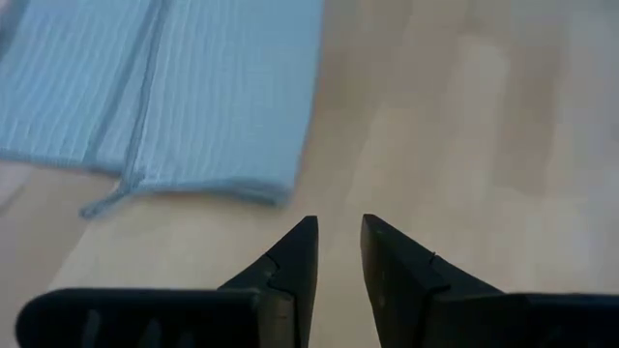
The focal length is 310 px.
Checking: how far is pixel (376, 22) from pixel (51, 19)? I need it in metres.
0.251 metres

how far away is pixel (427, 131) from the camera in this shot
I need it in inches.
9.3 inches

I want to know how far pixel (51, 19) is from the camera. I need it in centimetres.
22.9 centimetres

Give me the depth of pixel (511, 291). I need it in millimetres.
204 millimetres

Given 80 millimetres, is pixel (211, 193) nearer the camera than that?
No

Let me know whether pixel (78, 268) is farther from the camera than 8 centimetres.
Yes

